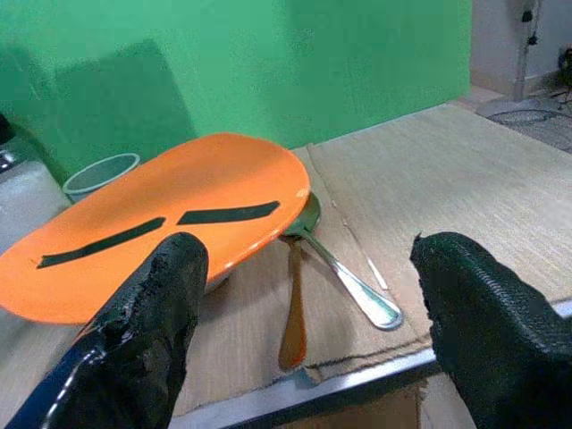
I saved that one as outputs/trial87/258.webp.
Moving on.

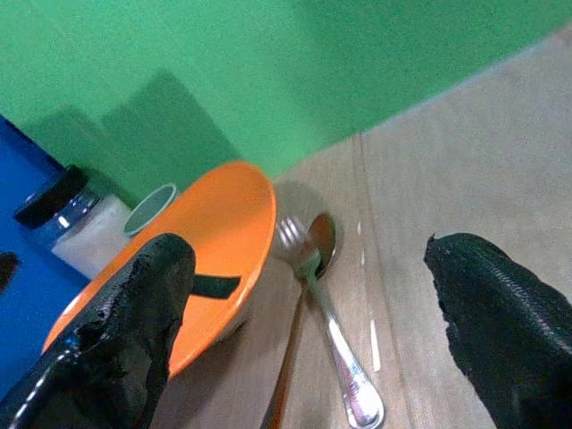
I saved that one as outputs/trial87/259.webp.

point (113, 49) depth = 404 mm
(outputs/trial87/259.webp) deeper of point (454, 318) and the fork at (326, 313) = the fork at (326, 313)
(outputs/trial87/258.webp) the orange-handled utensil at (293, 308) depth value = 264 mm
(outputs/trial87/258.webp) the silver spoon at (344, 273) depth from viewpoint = 279 mm
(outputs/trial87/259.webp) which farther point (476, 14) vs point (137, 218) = point (137, 218)
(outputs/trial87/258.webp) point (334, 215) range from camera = 351 mm
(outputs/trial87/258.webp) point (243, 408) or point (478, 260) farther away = point (243, 408)
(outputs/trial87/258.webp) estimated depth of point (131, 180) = 356 mm
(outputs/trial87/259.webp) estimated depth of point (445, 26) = 354 mm
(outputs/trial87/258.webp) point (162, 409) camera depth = 70 mm
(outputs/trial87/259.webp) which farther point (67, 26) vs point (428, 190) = point (67, 26)
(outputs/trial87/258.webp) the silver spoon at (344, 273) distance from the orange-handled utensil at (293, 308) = 48 mm
